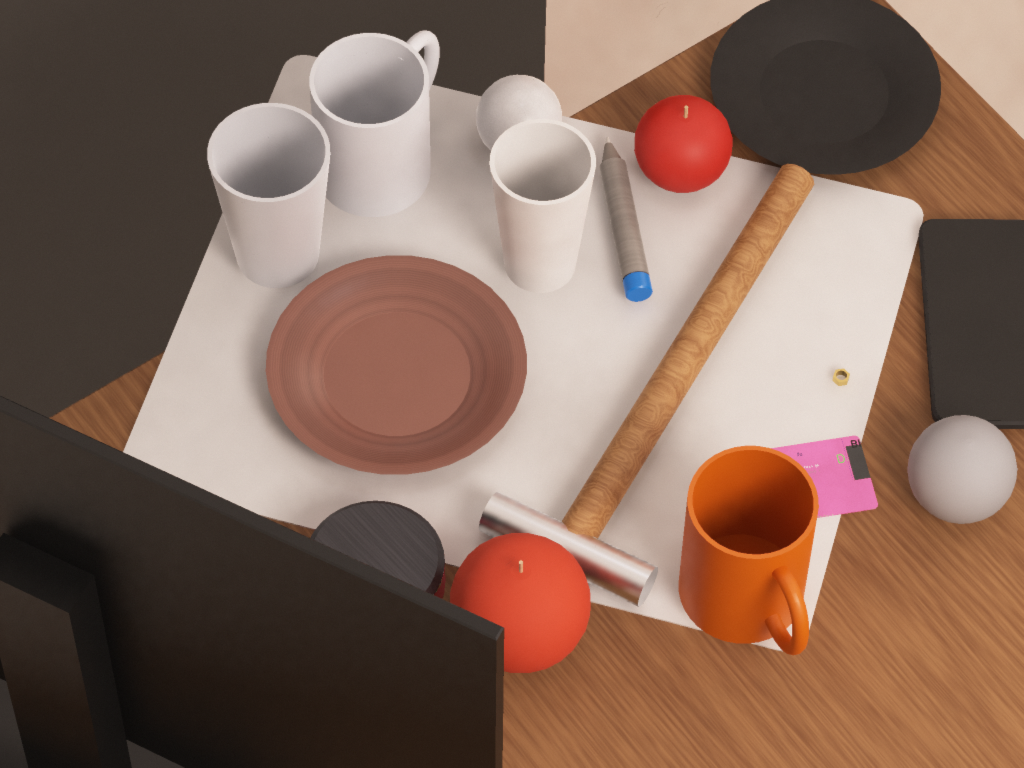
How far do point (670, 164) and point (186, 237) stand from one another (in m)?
0.68

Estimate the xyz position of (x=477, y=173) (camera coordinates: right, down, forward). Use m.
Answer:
(-0.023, -0.139, 2.230)

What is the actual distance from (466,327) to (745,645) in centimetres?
28.1

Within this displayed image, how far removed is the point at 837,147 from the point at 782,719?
16.58 inches

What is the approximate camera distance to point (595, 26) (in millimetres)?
3261

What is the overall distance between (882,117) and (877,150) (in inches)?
1.36

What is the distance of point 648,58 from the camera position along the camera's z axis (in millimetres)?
3241

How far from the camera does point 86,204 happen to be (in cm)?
263.2

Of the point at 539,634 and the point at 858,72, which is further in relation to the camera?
the point at 858,72

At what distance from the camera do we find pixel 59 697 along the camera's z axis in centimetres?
183.3

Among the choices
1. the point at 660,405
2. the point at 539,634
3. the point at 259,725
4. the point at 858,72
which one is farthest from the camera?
the point at 858,72

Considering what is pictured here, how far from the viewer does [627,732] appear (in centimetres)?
201.2

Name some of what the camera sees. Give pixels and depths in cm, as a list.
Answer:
- plate (396, 365): 214.3 cm
- hammer (656, 407): 210.3 cm

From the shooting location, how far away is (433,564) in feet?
6.66

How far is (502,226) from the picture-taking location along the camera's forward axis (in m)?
2.13

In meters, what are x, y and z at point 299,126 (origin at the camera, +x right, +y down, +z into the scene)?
(-0.134, -0.162, 2.126)

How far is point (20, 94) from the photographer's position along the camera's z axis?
247.7 cm

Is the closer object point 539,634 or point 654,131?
point 539,634
